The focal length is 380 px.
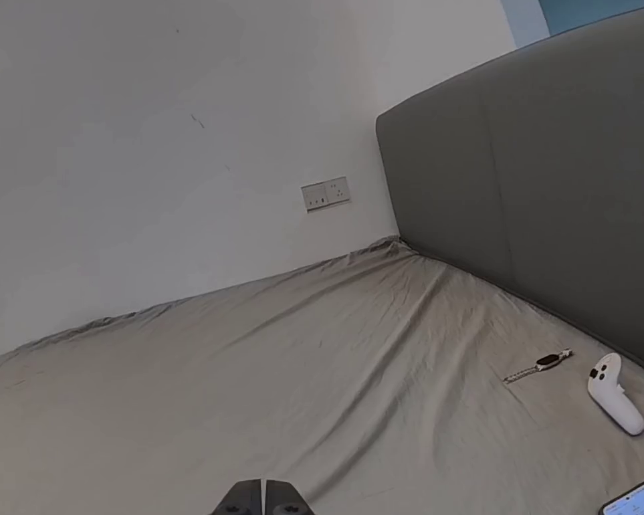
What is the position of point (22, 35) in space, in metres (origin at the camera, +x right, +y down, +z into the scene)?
(-1.176, -1.004, 1.082)

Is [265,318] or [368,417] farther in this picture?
[265,318]

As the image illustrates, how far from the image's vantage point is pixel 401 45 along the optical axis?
1.252 m

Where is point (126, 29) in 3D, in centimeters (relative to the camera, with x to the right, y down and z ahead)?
(-70.8, -92.3, 118.4)

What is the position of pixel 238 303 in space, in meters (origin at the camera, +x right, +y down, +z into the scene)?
(-0.278, 0.150, 1.234)

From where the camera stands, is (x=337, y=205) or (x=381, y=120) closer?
(x=381, y=120)

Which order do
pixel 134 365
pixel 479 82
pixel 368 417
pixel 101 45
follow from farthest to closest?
pixel 101 45 > pixel 134 365 > pixel 479 82 > pixel 368 417

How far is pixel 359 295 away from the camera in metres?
1.071

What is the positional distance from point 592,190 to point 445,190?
47.8cm

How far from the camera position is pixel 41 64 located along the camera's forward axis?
113.3 cm

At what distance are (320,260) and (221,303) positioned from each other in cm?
43.5

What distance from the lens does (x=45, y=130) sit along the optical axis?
1193mm

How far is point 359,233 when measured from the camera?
149.9cm

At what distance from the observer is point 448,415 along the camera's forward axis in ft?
1.702

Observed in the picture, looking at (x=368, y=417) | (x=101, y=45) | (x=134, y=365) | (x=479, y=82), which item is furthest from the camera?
(x=101, y=45)

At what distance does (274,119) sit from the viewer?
1361mm

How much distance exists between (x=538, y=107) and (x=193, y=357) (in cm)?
92.0

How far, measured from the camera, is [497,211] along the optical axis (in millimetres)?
732

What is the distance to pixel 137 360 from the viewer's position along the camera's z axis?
3.114 ft

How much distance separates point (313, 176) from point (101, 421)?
1.096 meters

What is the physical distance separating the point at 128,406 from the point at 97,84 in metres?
1.211

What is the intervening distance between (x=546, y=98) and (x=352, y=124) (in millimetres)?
956
